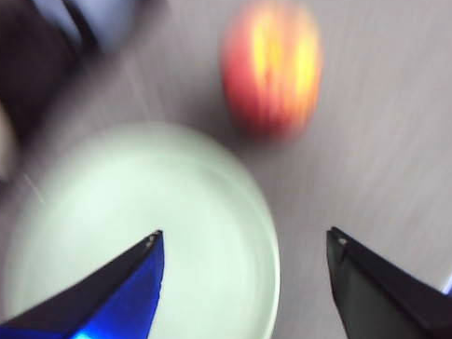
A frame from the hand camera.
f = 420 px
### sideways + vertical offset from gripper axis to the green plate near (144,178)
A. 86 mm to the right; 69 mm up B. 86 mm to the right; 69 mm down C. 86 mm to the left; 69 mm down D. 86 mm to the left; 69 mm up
C

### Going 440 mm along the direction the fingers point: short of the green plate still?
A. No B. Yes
A

